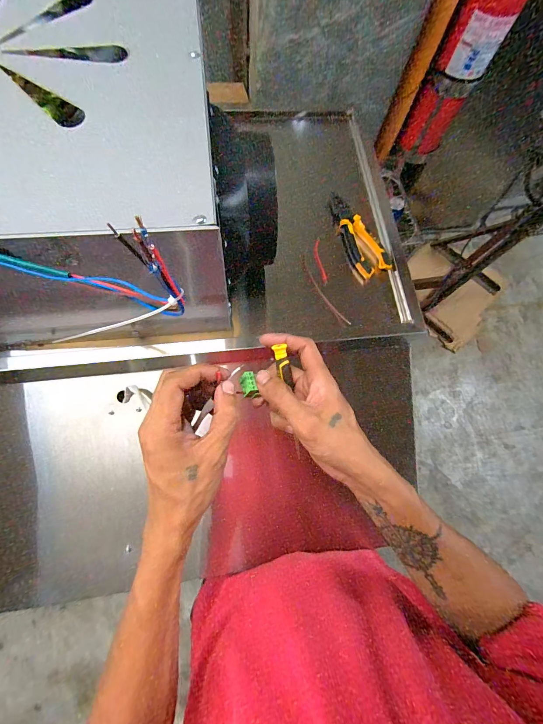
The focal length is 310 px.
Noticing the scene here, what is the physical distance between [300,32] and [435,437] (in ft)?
5.304

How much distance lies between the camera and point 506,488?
1545 mm

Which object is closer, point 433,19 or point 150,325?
point 150,325

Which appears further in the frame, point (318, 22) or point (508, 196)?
point (508, 196)

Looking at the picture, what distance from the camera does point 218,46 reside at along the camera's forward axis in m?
0.977

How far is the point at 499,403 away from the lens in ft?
5.354

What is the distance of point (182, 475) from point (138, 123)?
1.014 feet

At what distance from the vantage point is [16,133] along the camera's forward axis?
0.874 feet

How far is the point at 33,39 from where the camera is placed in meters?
0.304

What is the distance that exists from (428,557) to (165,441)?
0.904 ft

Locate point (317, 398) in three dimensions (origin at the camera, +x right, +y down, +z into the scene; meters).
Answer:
(0.043, 0.034, 0.294)

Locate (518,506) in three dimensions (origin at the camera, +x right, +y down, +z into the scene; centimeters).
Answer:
(120.0, 70.2, 153.0)

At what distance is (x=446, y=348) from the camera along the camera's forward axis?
1.670 m

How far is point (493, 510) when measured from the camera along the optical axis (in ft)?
4.951

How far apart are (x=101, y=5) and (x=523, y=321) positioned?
215.7 cm

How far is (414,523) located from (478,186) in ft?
6.141

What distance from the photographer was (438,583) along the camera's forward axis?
30.8 cm

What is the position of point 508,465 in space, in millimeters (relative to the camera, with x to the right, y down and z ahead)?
(1182, 518, 1571)

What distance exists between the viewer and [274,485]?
747mm

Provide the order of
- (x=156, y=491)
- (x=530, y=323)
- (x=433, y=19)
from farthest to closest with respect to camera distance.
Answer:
(x=530, y=323) → (x=433, y=19) → (x=156, y=491)

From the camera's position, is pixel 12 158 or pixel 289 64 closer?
pixel 12 158

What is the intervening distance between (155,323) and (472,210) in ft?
6.147

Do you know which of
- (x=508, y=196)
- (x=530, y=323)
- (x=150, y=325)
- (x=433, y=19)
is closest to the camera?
(x=150, y=325)
